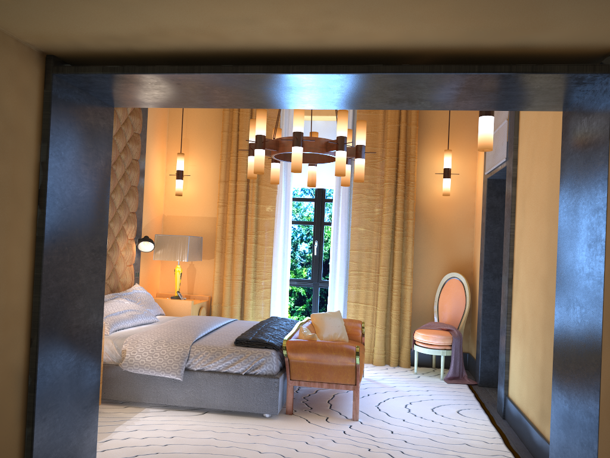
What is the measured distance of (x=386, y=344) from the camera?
628 centimetres

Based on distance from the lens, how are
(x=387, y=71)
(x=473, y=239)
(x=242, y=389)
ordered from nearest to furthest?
1. (x=387, y=71)
2. (x=242, y=389)
3. (x=473, y=239)

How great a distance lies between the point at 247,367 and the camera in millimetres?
4135

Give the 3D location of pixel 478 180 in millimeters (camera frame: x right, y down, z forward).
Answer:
(2043, -704, 6234)

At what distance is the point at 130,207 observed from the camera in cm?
578

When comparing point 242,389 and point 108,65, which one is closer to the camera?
point 108,65

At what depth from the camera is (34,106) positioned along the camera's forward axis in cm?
241

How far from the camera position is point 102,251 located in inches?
117

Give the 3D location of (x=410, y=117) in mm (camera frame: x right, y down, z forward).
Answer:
(1249, -1459, 6275)

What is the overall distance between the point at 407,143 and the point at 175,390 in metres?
3.86

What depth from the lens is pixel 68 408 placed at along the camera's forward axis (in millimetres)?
2711

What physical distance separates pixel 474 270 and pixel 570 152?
380cm

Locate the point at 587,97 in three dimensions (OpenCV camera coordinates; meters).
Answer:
(1.27, -0.64, 2.38)

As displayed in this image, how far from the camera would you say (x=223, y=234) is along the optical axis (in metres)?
6.57

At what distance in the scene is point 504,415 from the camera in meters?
4.42

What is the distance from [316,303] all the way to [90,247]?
423 centimetres

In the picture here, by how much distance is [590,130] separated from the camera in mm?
2321

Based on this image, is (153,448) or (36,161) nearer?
(36,161)

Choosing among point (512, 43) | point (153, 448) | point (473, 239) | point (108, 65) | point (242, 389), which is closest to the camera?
point (512, 43)

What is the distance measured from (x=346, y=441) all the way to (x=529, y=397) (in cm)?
136

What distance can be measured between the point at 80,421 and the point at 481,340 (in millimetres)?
4033

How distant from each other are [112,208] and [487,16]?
436 cm

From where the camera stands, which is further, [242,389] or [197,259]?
[197,259]
